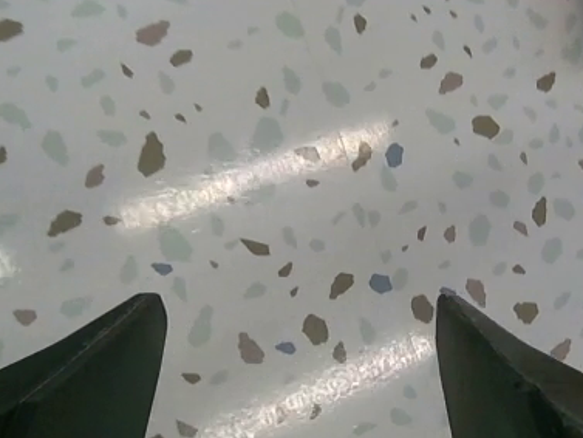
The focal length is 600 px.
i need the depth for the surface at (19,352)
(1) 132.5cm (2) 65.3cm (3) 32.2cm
3
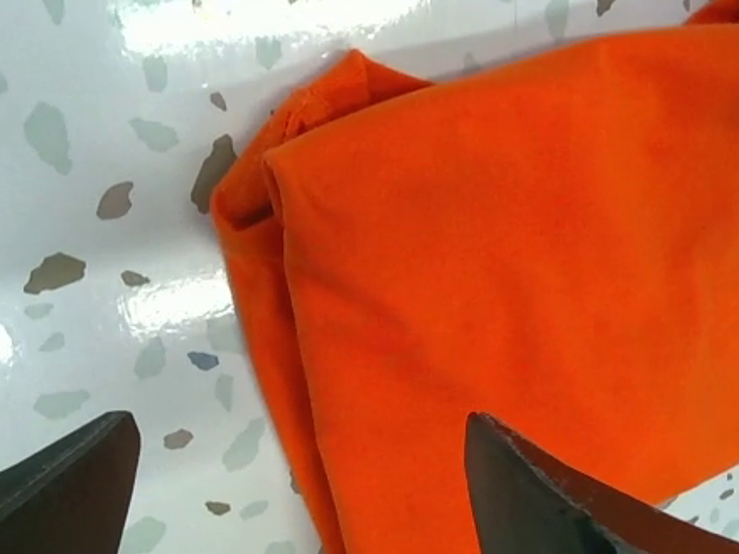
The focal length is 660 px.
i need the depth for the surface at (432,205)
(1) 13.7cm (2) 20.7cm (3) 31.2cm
2
